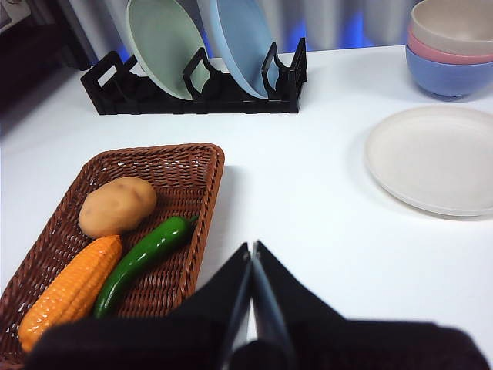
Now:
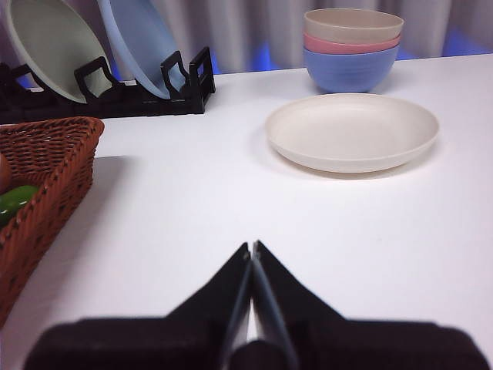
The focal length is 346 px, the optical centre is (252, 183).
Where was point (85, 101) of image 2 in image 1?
[191, 98]
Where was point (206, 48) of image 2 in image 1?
[302, 40]
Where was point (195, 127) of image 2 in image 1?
[292, 131]
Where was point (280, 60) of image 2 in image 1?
[374, 35]
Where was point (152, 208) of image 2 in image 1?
[265, 231]
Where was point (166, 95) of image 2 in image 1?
[263, 96]
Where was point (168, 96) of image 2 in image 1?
[266, 97]
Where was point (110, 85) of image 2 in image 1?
[208, 75]
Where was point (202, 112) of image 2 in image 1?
[297, 110]
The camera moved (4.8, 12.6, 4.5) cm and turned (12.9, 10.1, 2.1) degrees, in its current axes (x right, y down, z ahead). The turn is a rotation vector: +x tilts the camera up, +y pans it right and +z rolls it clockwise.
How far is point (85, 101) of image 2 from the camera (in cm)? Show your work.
In image 1: (191, 98)
Lens distortion: small
Without the rotation = (191, 98) rotated by (-12.9, -10.1, -2.1) degrees = (126, 179)
Parallax in y = 179 - 101 = 78 px
Pixels from centre = 179 - 183 = -4 px
Depth = (focal length · move down - pixels from centre · move ahead) / parallax = (346 · 12.6 - (-4) · 4.5) / 78 = (4359.6 - (-18)) / 78 = 4377.6 / 78 = 56.1 cm
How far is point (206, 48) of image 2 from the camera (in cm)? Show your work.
In image 1: (302, 40)
Lens distortion: small
Without the rotation = (302, 40) rotated by (-12.9, -10.1, -2.1) degrees = (236, 125)
Parallax in y = 125 - 48 = 77 px
Pixels from centre = 125 - 183 = -58 px
Depth = (focal length · move down - pixels from centre · move ahead) / parallax = (346 · 12.6 - (-58) · 4.5) / 77 = (4359.6 - (-261)) / 77 = 4620.6 / 77 = 60.0 cm
